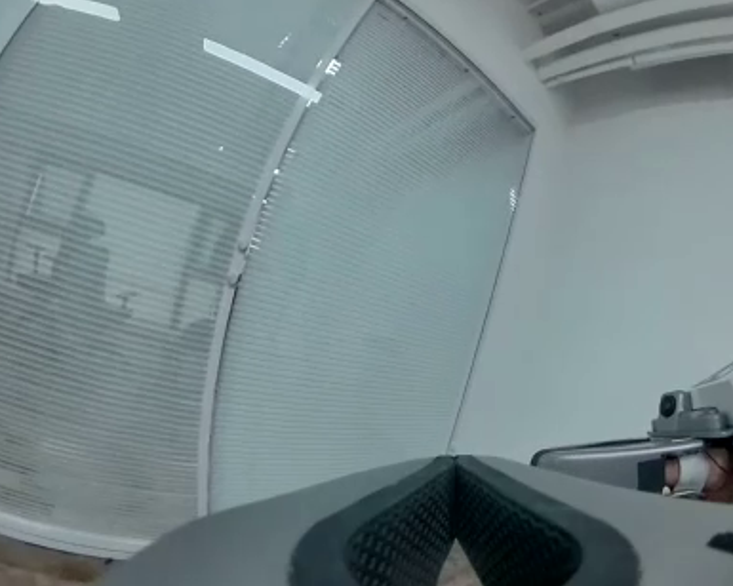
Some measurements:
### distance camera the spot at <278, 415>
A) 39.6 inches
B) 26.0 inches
A

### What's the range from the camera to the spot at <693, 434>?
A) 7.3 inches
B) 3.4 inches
B

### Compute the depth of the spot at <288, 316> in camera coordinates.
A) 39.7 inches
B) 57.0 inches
A

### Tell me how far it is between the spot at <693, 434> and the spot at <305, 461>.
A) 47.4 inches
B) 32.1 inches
A

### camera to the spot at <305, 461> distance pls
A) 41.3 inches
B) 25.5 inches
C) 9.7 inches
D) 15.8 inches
A

